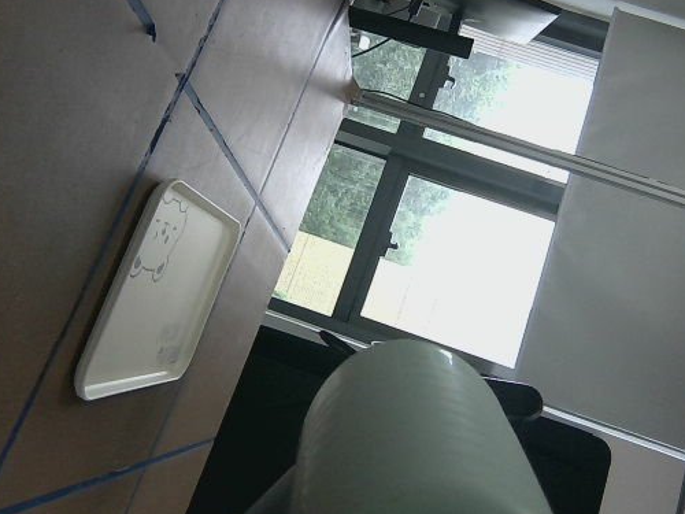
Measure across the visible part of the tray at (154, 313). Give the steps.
Real size ≈ 22.4 cm
Edges: (122, 391), (203, 197)
Apparent size = √((203 - 122)² + (391 - 197)²) = 210 px
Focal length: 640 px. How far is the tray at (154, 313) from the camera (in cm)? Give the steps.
Depth = focal length × real size / apparent size = 640 × 22.4 / 210 = 68.3 cm
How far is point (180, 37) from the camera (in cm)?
55.9
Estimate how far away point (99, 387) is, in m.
0.62
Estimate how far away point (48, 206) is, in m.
0.45
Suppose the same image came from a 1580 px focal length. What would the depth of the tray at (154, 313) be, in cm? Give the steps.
Depth = focal length × real size / apparent size = 1580 × 22.4 / 210 = 168.5 cm
